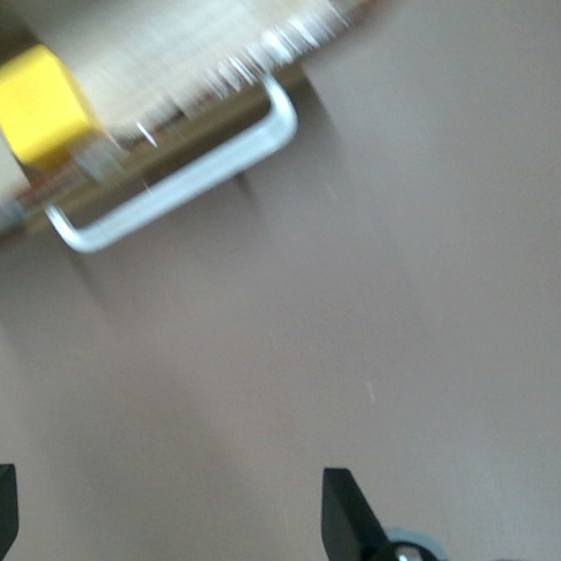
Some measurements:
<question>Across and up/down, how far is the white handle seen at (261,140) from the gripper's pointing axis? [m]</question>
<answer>0.043 m to the right, then 0.130 m up</answer>
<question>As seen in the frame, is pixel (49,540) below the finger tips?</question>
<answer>yes</answer>
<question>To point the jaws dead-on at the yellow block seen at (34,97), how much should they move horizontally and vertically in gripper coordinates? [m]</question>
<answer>0.090 m to the left, then 0.156 m up</answer>
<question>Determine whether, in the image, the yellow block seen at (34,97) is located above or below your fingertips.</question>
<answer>above</answer>
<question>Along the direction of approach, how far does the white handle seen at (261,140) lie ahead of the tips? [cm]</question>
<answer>15.5 cm</answer>
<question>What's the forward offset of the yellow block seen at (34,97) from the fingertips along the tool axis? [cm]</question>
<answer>15.8 cm</answer>
